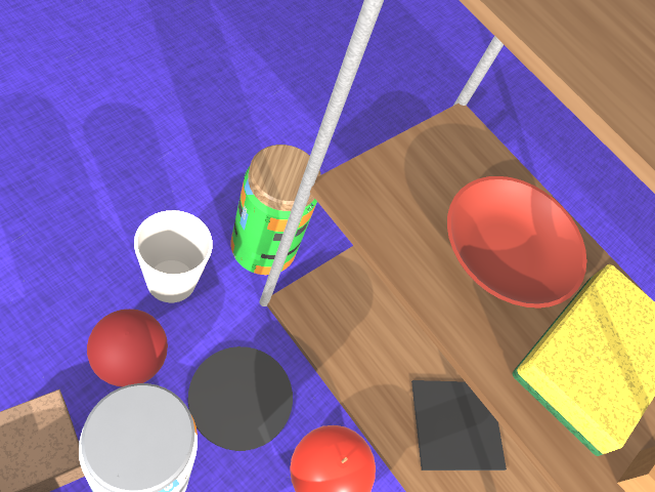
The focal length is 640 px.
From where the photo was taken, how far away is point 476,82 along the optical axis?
51.7cm

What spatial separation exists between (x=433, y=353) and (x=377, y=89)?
35.7 cm

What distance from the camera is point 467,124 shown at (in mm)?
530

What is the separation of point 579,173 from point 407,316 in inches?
13.49

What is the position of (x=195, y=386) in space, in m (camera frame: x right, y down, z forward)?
(-0.119, 0.128, 0.583)

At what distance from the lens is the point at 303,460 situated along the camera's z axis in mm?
525

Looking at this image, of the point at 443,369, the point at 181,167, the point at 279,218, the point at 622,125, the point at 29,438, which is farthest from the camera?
the point at 181,167

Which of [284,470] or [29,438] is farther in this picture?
[284,470]

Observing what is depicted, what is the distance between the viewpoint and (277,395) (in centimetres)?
59.7

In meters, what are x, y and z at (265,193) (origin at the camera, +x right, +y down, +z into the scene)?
(-0.052, -0.044, 0.543)

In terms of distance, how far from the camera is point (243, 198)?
575 mm

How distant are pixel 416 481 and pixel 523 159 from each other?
1.442 ft

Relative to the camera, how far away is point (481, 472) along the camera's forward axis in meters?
0.603

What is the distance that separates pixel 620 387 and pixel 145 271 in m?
0.384

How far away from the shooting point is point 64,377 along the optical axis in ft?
1.851

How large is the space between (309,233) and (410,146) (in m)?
0.220

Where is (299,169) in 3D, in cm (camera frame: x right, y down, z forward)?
(-2.5, -6.7, 56.3)

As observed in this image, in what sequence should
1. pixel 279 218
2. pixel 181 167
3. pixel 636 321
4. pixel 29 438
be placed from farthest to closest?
1. pixel 181 167
2. pixel 279 218
3. pixel 29 438
4. pixel 636 321

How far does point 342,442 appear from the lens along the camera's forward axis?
1.734 ft

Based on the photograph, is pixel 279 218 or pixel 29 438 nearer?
pixel 29 438

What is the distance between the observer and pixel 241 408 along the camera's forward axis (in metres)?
0.583

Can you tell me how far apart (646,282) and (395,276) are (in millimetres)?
473
